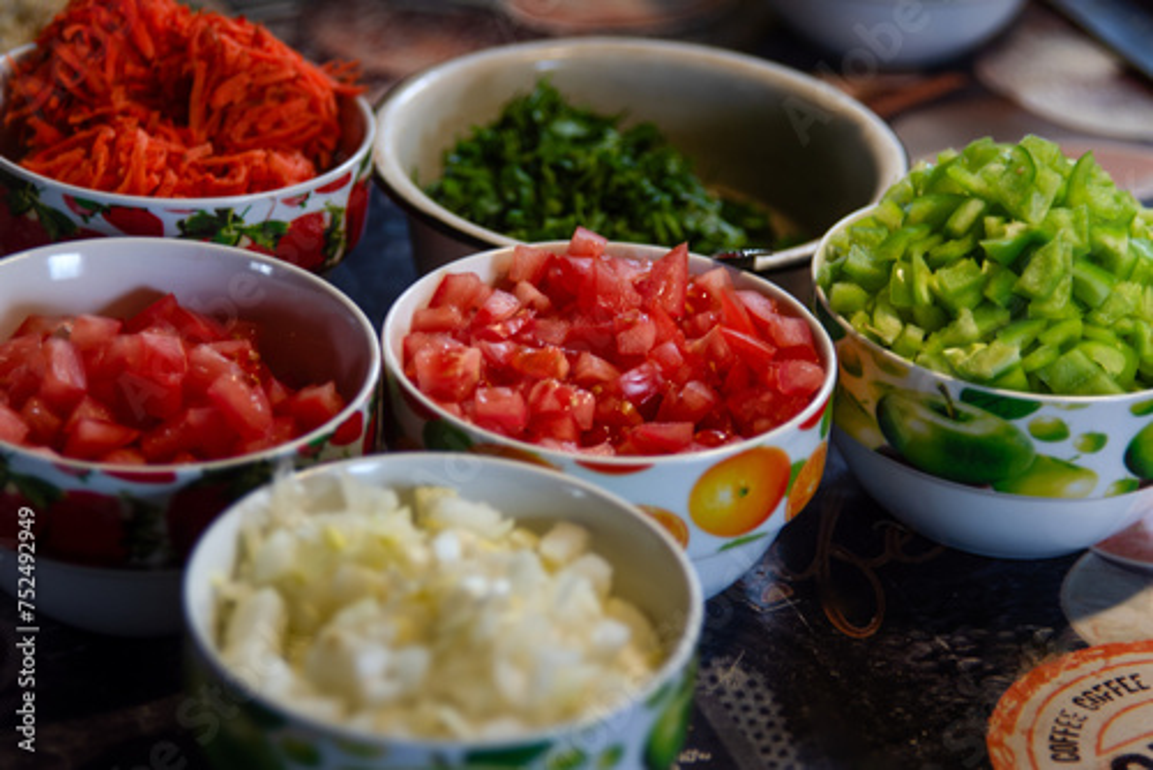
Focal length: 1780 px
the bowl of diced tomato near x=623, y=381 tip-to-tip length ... 13.2 cm.
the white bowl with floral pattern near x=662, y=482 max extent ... 12.5 cm.
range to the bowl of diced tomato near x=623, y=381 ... 51.9 cm.
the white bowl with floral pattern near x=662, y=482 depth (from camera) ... 48.2 cm.
